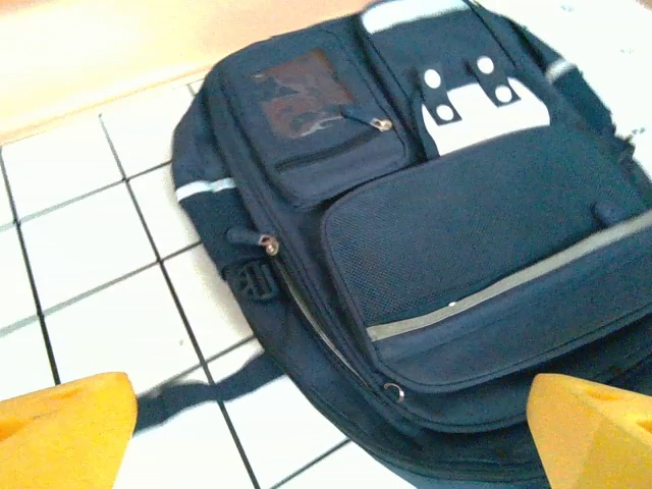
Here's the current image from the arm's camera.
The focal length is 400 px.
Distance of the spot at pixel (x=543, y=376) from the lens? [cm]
9.0
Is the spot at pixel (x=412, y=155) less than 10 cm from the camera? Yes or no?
no
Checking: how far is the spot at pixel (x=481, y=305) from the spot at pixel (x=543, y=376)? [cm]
16.7
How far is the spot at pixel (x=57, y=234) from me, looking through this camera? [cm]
35.6
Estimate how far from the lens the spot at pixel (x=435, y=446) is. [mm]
236
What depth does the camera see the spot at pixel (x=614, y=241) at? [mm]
272
